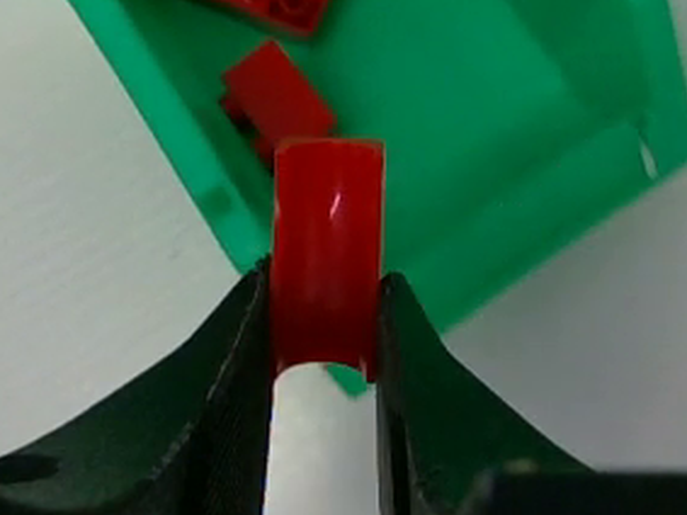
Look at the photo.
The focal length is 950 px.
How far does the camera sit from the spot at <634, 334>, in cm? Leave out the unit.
29.0

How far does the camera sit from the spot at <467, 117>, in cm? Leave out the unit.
29.6

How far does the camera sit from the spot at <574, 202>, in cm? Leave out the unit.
25.7

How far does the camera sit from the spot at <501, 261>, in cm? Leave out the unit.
25.8

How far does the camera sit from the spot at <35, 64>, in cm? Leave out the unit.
30.9

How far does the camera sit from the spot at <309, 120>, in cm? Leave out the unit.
26.7

